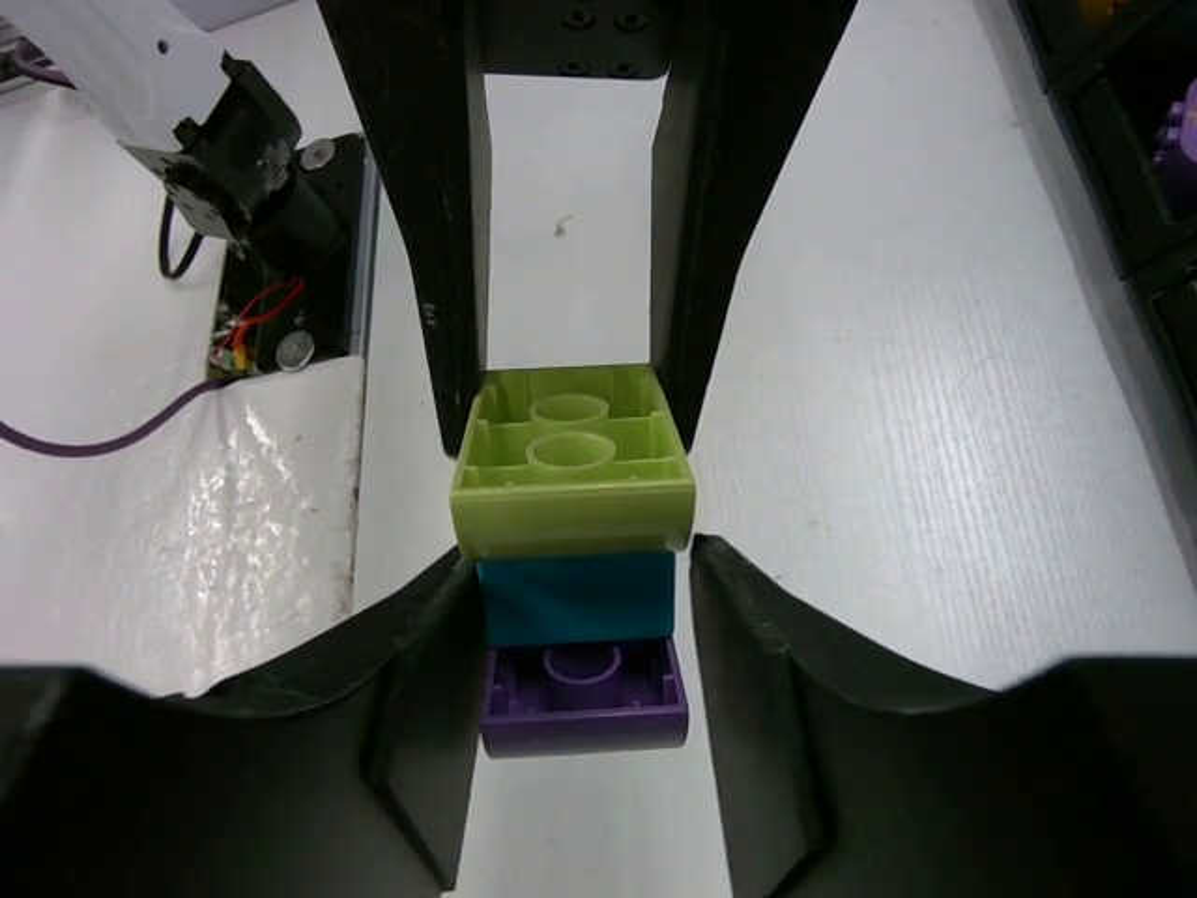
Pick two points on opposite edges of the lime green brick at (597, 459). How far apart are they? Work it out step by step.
Actual size ≈ 3.2 cm
Opposite edges: (456, 466), (684, 455)
Size in pixels = √((684 − 456)² + (466 − 455)²) = 228 px
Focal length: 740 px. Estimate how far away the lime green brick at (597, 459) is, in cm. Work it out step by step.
Depth = focal length × actual size ÷ size in pixels = 740 × 3.2 ÷ 228 = 10.4 cm
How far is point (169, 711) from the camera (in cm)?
4.3
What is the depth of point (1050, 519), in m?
0.34
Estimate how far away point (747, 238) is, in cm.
11.4
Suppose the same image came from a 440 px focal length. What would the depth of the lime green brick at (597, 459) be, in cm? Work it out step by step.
Depth = focal length × actual size ÷ size in pixels = 440 × 3.2 ÷ 228 = 6.2 cm
